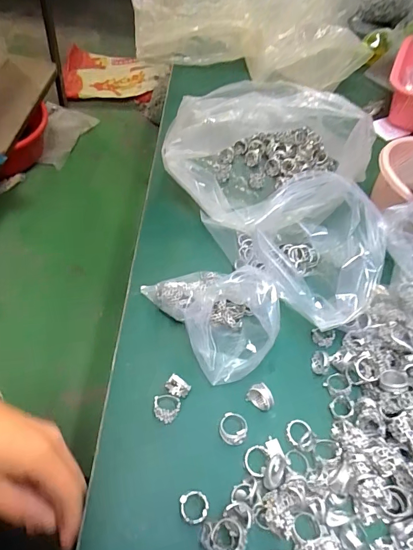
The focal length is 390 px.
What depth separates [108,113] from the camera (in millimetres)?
1612

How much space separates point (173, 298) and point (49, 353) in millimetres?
879

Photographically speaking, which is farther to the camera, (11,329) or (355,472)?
(11,329)

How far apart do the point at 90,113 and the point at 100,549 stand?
1.621 m

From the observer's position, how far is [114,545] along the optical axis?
0.958 feet

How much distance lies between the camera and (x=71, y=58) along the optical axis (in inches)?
57.44

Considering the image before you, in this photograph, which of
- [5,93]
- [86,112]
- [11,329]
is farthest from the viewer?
[86,112]

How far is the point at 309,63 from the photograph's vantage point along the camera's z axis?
68.5 cm

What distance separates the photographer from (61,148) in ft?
4.901

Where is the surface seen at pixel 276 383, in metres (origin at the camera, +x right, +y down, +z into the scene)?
(0.070, 0.107, 0.384)

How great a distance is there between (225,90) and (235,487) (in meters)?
0.368

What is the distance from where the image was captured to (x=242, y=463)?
1.100 feet

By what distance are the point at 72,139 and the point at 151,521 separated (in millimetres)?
1505

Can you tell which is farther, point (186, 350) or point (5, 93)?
point (5, 93)

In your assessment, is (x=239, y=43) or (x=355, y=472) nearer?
(x=355, y=472)

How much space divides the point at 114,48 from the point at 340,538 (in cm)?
199.6

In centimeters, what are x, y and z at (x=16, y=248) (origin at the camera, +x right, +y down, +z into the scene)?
(-61.6, -8.5, 125.2)

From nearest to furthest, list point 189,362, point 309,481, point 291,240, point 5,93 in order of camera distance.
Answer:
point 309,481 < point 189,362 < point 291,240 < point 5,93

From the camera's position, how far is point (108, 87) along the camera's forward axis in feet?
5.288

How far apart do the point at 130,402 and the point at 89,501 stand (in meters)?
0.081

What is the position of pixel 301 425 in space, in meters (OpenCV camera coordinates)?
(0.086, 0.137, 0.354)

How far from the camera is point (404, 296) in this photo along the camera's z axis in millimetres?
410

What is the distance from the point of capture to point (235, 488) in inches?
12.62
